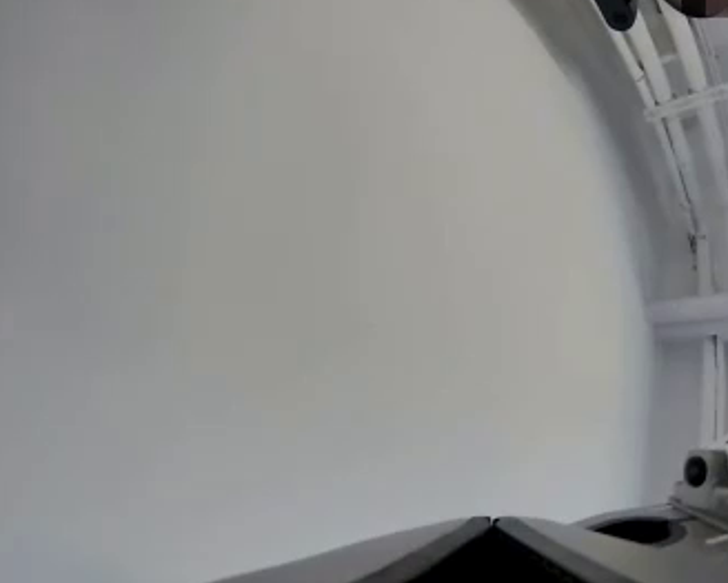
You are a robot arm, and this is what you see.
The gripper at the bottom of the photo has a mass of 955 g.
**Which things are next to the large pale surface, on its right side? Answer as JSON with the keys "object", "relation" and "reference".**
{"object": "white pipes", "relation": "next to", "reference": "large pale surface"}

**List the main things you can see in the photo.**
Pale blank surface, white pipes, grey and black gripper parts

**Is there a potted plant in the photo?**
No, there is no potted plant in view.

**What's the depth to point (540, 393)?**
roughly 81.0 centimetres

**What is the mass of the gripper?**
955 g

